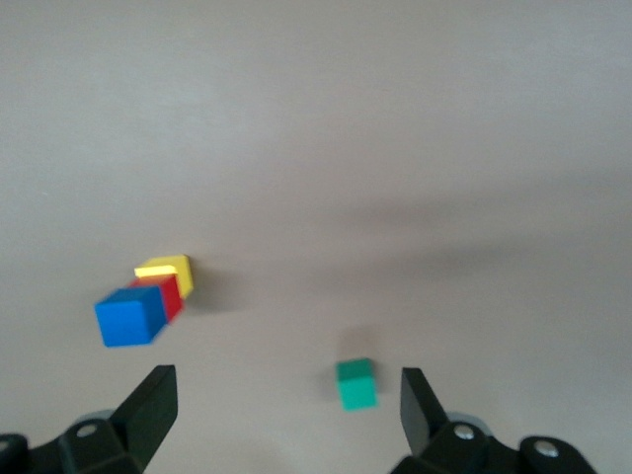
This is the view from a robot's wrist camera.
Operator: Need depth of pixel [121, 234] from the camera. In meters, please.
Robot: Around 0.519 meters.
Operator: Please tell me whether pixel [547, 41] or pixel [186, 432] is farther from the camera.
Robot: Pixel [186, 432].
Operator: Does pixel [241, 236] fall at a range of less than 0.3 meters from the camera?
Robot: No.
Operator: How far off is pixel [241, 236] from pixel [121, 234]? In meters, please.
Robot: Around 0.164 meters.
Operator: camera to pixel [31, 140] distance pls
In meters, please.
Robot: Around 0.488 meters.
